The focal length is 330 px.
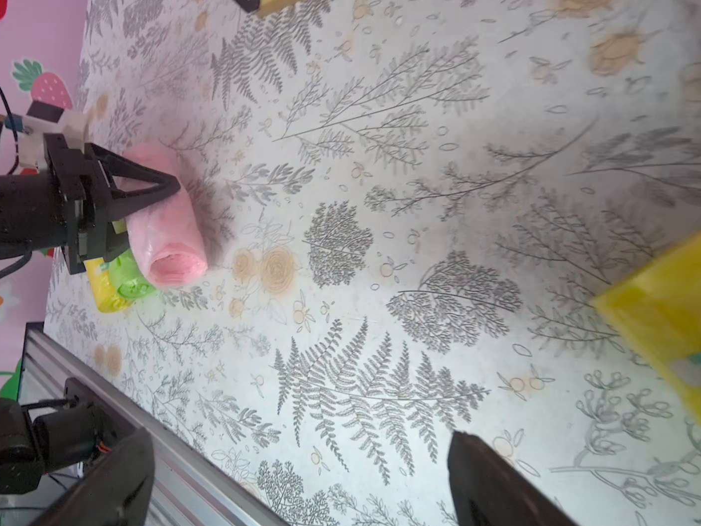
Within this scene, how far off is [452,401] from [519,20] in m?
0.215

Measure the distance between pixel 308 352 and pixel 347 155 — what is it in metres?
0.147

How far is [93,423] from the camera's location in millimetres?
369

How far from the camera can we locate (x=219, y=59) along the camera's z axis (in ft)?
1.118

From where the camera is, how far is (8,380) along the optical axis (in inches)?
20.50

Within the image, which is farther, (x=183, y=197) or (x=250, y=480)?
(x=183, y=197)

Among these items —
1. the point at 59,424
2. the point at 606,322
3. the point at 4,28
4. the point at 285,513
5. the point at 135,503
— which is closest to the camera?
the point at 135,503

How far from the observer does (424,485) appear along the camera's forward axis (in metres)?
0.219

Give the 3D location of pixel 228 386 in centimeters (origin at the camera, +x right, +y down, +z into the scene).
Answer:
(-11.6, 10.8, 29.8)

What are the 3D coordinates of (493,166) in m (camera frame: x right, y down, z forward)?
(0.083, -0.053, 0.217)

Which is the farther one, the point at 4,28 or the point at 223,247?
the point at 4,28

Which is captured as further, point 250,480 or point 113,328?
point 113,328

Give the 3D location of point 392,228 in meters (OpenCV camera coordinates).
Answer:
(0.027, -0.022, 0.242)

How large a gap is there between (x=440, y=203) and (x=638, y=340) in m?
0.114

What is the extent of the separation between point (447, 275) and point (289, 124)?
0.589ft

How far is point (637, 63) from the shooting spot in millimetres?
193

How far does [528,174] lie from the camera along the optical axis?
209 millimetres

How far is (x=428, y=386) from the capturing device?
0.223 m

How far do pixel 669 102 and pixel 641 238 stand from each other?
61mm

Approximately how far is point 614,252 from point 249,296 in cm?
24.8

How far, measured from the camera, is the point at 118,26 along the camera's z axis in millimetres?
453

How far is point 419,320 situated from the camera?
229 mm

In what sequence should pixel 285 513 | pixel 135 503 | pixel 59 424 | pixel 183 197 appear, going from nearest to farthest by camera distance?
pixel 135 503 → pixel 285 513 → pixel 183 197 → pixel 59 424
